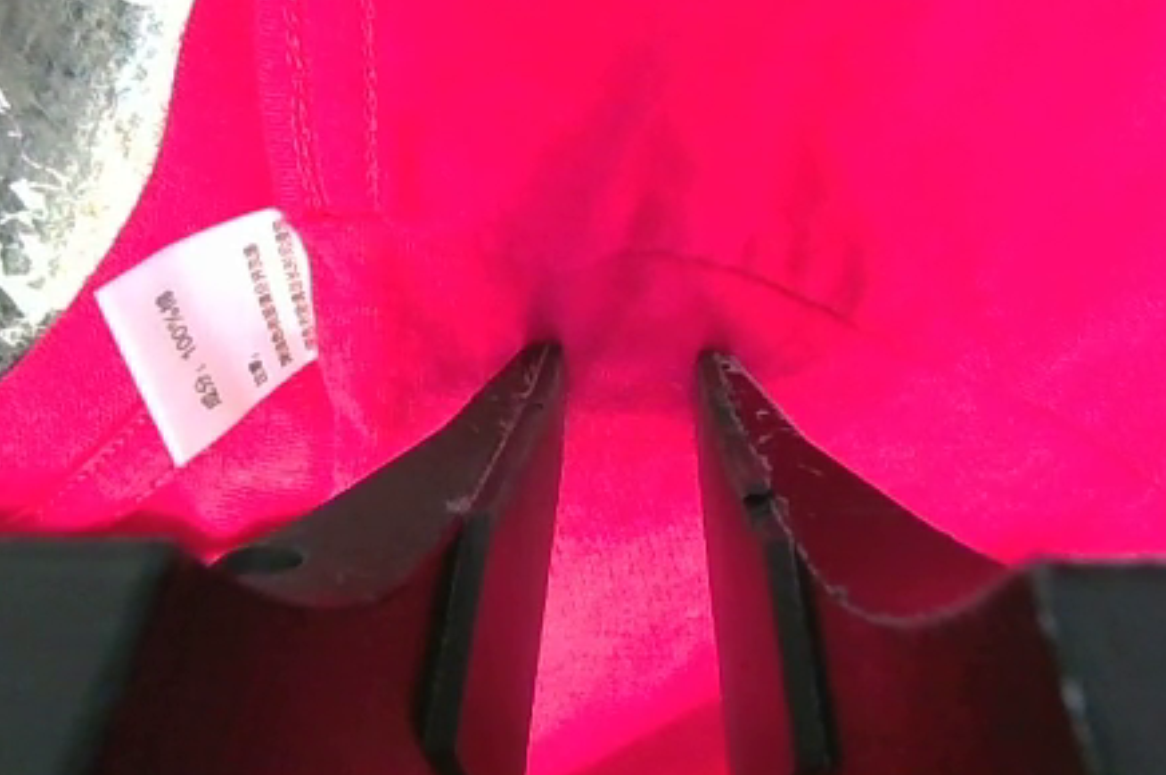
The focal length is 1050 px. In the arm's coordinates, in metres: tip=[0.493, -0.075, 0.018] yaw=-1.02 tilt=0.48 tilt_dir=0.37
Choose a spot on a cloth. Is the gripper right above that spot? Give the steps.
Cloth: at (929, 4)
Going straight down, the gripper lands at: (624, 377)
Offset right in the picture ~ 0.037 m
Offset up in the picture ~ 0.053 m
Picture right, in the arm's axes = (cos(yaw), sin(yaw)) = (cos(-1.02), sin(-1.02)) = (0.523, -0.852)
Picture up, in the arm's axes = (-sin(yaw), cos(yaw)) = (0.852, 0.523)
Move = offset right * picture right + offset up * picture up = 0.037 * (0.523, -0.852) + 0.053 * (0.852, 0.523) = (0.065, -0.004) m
New position = tip + move = (0.493, -0.075) + (0.065, -0.004) = (0.558, -0.079) m
Length of the move = sqrt(0.065**2 + (-0.004)**2) = 0.065 m
Lined up (within 0.02 m)? 0.065 >= 0.02, so no
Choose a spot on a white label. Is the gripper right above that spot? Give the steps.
White label: at (209, 319)
Going straight down, the gripper lands at: (624, 377)
Offset right in the picture ~ -0.056 m
Offset up in the picture ~ 0.012 m
Picture right, in the arm's axes = (cos(yaw), sin(yaw)) = (cos(-1.02), sin(-1.02)) = (0.523, -0.852)
Picture up, in the arm's axes = (-sin(yaw), cos(yaw)) = (0.852, 0.523)
Move = offset right * picture right + offset up * picture up = -0.056 * (0.523, -0.852) + 0.012 * (0.852, 0.523) = (-0.019, 0.054) m
New position = tip + move = (0.493, -0.075) + (-0.019, 0.054) = (0.474, -0.021) m
Length of the move = sqrt((-0.019)**2 + 0.054**2) = 0.057 m
Lined up (within 0.02 m)? 0.057 >= 0.02, so no
